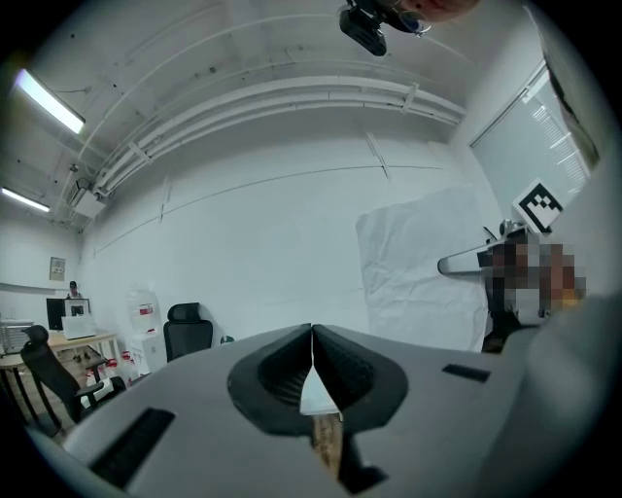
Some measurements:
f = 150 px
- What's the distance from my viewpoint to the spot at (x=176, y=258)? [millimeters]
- The camera is 1171 mm from the spot at (x=176, y=258).
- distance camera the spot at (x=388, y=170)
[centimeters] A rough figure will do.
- 128 cm or so.
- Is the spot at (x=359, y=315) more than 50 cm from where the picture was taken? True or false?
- true
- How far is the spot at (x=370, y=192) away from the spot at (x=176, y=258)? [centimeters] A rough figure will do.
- Around 199 cm, point to point.
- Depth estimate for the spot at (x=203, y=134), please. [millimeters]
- The spot at (x=203, y=134) sits about 1048 mm away.
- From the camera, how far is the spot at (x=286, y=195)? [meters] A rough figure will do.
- Approximately 1.25 m.
